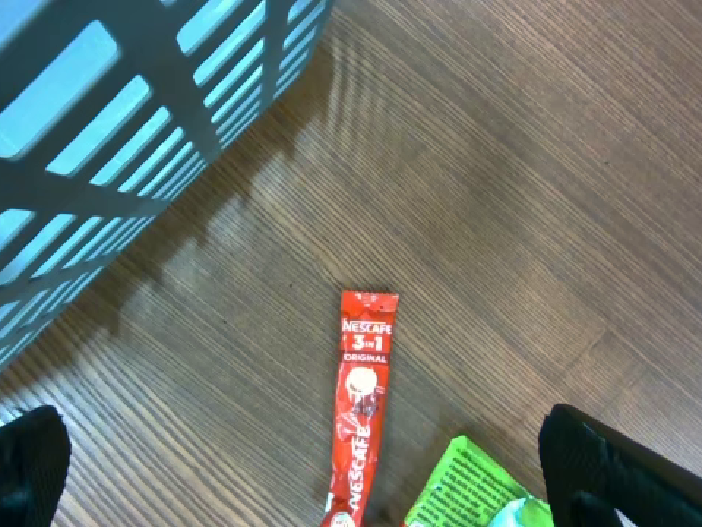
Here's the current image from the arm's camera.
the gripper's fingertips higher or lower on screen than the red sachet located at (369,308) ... lower
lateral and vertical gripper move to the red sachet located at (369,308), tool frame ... 37 mm to the right / 77 mm down
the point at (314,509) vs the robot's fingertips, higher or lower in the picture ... lower
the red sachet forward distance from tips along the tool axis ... 174 mm
